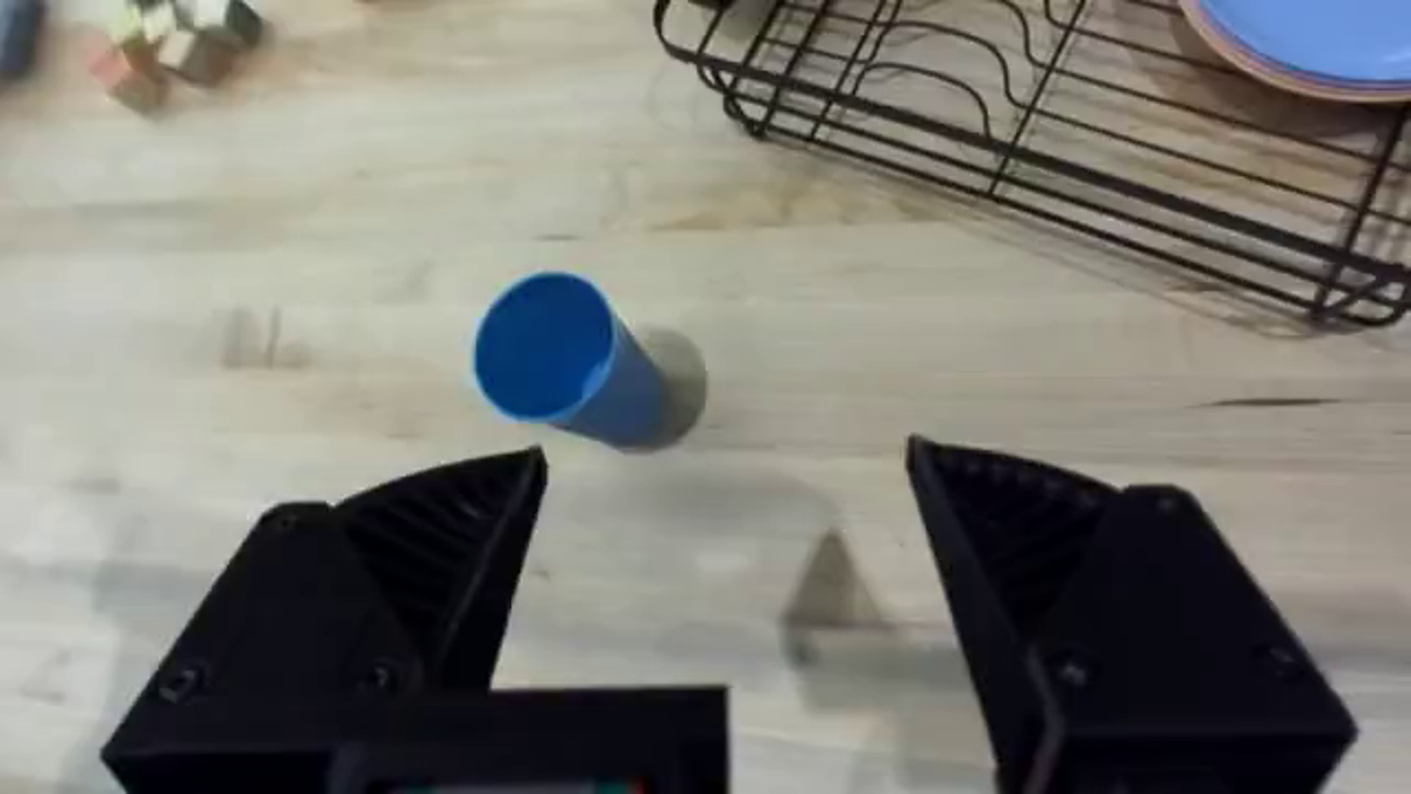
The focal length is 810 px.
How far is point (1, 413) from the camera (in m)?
0.625
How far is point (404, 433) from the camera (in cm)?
51.9
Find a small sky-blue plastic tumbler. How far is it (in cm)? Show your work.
Location: (565, 371)
Edge pixels: (479, 330), (659, 376)
Apparent span = sqrt((659 - 479)**2 + (376 - 330)**2) = 186 px
True span ~ 9.8 cm
Distance from the camera = focal length * true span / apparent span = 810 * 9.8 / 186 = 42.7 cm
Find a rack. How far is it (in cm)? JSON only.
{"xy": [1054, 106], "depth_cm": 46.0}
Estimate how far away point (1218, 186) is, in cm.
42.4
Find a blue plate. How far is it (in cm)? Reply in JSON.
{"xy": [1339, 40], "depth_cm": 40.5}
